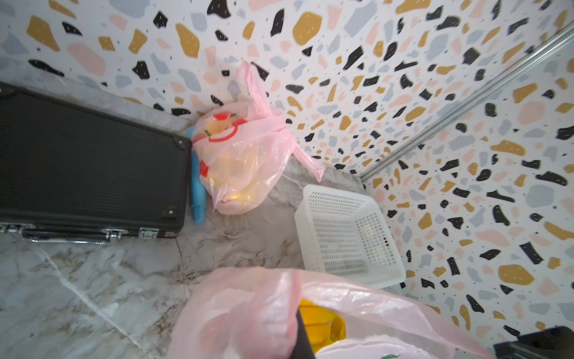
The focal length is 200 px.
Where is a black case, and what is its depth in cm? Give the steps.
Location: (87, 167)
Edge pixels: (91, 243), (95, 111)
Span in the image = sqrt((95 - 91)^2 + (243 - 111)^2) = 132 px
Actual span: about 21.8 cm
Depth = focal length * actual span / span in the image = 200 * 21.8 / 132 = 33.0 cm
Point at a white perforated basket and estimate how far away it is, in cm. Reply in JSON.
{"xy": [341, 236], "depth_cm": 67.4}
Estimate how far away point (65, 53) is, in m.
0.391
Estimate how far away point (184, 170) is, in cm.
40.8
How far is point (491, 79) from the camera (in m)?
0.631
